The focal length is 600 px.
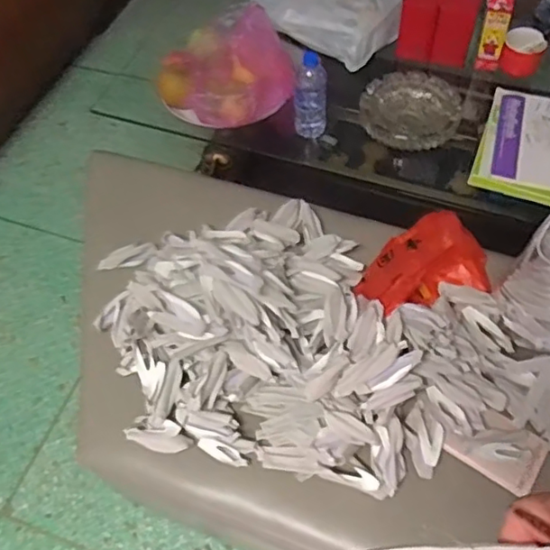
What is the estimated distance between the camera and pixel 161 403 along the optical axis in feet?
3.398

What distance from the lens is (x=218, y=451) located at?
987 millimetres

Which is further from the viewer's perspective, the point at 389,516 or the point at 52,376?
the point at 52,376

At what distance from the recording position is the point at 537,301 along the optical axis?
39.54 inches

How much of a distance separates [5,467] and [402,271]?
1038mm

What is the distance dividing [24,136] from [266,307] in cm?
148.4

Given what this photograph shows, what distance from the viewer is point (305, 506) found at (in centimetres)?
96.4

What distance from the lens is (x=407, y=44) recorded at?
5.045 feet

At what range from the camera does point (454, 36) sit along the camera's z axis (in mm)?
1488

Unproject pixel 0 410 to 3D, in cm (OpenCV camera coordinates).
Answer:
(-68.5, 33.8, 149.7)

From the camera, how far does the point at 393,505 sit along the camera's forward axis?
938 mm

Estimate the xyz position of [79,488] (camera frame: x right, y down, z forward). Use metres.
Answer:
(-0.443, 0.484, 1.361)

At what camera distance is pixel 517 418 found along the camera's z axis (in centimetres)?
99.6

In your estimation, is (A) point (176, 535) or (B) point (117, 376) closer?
(B) point (117, 376)

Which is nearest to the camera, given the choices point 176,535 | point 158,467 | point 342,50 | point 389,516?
point 389,516

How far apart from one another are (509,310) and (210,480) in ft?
1.941

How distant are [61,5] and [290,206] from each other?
143.2 centimetres

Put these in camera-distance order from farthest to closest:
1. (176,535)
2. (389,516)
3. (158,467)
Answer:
(176,535), (158,467), (389,516)

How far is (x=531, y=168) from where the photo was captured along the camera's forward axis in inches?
50.44

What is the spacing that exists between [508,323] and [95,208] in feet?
3.085

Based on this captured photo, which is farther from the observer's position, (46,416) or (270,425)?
(46,416)

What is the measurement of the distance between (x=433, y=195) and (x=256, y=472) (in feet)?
3.848

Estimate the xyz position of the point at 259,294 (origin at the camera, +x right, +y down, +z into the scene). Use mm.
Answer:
(-25, 31, 962)
